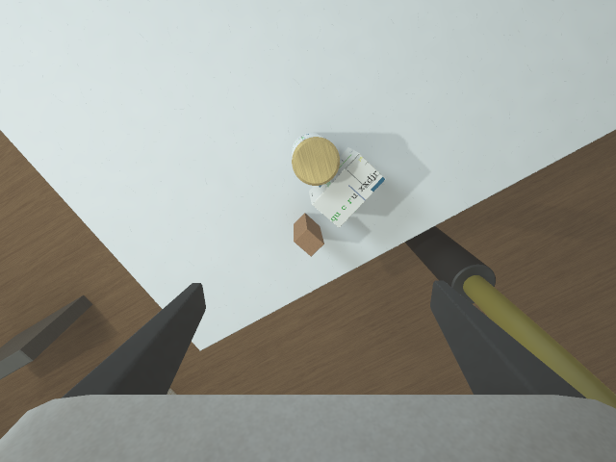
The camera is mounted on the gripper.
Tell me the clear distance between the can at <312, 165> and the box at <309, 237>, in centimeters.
7.5 cm.

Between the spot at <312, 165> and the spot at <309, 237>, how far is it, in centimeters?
12.3 cm.

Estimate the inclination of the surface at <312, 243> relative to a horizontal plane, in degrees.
1 deg.

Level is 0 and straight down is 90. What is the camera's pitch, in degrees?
70 deg.

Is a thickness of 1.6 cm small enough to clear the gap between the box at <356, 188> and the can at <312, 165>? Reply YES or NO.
NO.

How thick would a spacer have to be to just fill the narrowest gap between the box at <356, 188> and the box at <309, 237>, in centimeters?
3.4 cm.

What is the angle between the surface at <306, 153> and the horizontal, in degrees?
0 deg.

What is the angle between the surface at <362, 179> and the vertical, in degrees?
90 deg.

